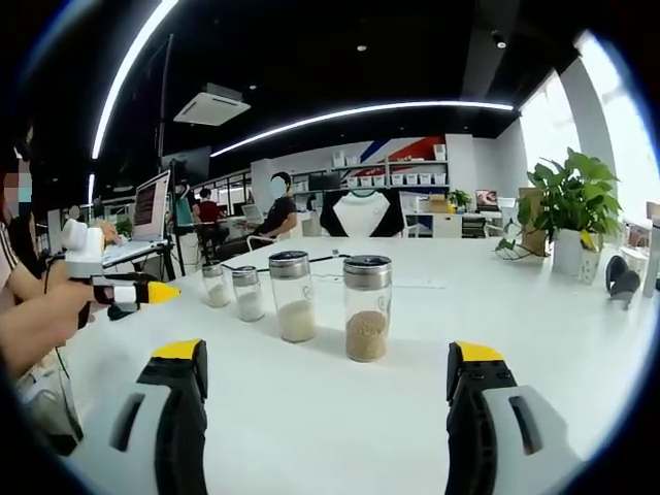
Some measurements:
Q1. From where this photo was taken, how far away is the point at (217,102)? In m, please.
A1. 2.246 m

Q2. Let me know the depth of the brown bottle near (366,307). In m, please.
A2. 0.225 m

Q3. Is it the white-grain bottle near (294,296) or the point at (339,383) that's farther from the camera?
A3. the white-grain bottle near (294,296)

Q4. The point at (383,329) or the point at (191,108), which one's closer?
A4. the point at (383,329)

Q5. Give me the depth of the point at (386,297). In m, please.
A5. 0.227 m

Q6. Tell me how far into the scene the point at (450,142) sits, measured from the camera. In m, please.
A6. 4.039 m

